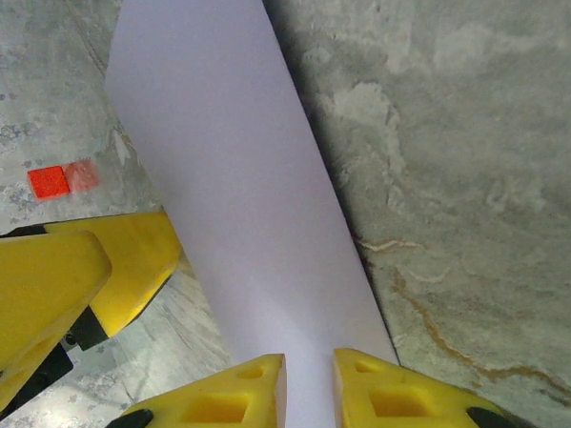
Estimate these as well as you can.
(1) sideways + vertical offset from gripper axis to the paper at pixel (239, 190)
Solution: Left: 0.7 inches / up: 1.5 inches.
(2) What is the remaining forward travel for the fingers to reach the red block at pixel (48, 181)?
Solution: About 11.8 inches.
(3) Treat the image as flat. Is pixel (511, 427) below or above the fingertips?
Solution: Below.
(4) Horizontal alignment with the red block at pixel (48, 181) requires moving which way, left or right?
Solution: Left.
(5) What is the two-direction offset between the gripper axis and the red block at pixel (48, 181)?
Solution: Left: 10.6 inches / down: 1.9 inches.
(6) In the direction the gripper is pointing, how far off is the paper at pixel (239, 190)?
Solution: About 1.0 inches.
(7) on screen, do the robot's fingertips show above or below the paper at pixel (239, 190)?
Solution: Below.
